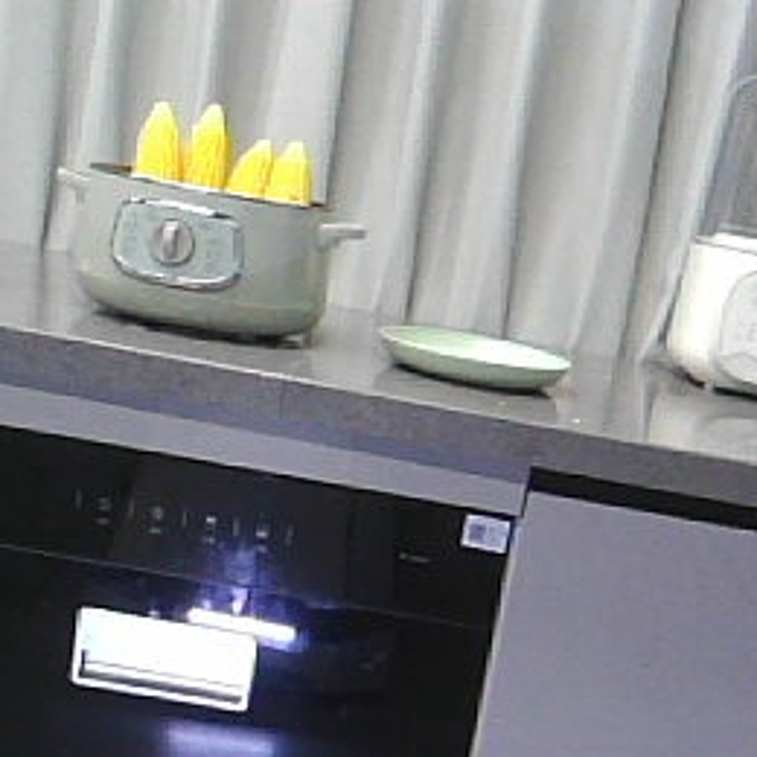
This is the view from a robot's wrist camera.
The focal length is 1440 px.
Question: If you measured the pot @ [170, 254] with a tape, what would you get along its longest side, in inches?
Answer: 9.5

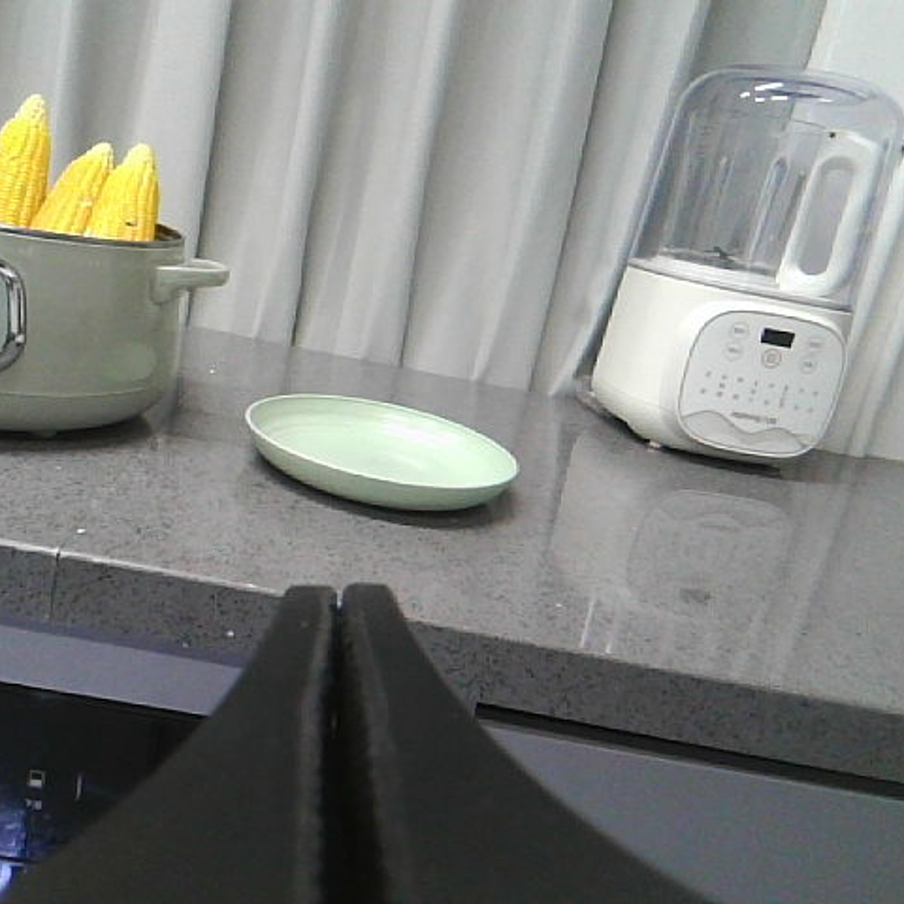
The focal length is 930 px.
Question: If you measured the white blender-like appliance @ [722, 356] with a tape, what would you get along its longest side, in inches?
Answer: 14.1

